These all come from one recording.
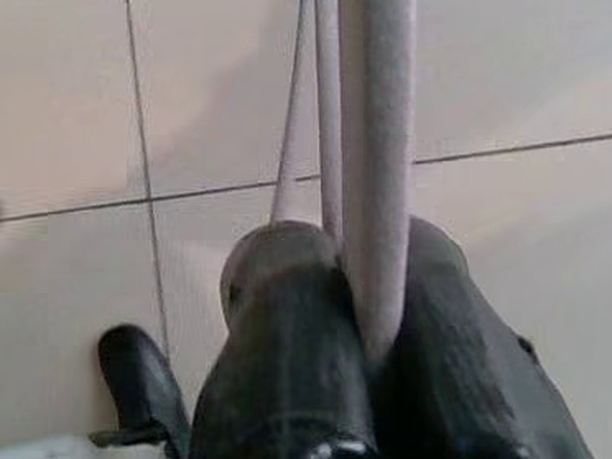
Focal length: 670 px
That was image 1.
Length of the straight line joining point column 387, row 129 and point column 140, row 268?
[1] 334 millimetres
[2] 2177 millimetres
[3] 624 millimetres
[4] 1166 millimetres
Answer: 3
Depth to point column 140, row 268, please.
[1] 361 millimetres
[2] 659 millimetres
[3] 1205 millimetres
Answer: 2
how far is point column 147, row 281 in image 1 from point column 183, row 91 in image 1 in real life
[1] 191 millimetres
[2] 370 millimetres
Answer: 1
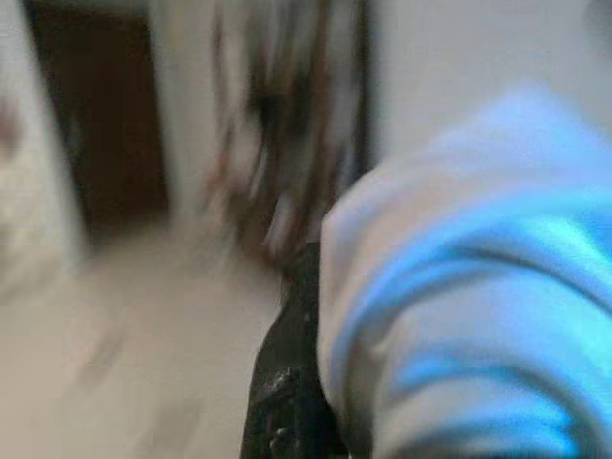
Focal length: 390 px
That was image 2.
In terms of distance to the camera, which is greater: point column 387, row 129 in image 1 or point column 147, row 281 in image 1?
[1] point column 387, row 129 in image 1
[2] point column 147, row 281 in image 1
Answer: 2
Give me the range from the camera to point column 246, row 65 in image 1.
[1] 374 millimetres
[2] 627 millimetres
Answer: 2
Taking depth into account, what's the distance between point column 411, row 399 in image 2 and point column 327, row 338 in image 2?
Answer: 16 millimetres
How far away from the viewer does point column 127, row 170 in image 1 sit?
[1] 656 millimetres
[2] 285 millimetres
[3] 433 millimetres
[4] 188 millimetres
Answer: 1
